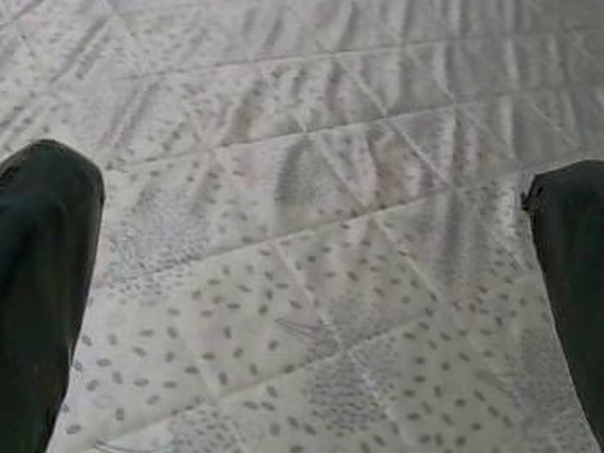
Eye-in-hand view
Operator: Distance from point (x=84, y=40) to point (x=241, y=158)? I need it in millimeters. No need to be exact.
Robot: 184
Operator: point (x=150, y=390) further than 570 mm from cam
Robot: no
Operator: Find the difference in distance from the camera, point (x=199, y=313) versus point (x=72, y=438). I need it in millimeters. No need to be exact.
Robot: 73
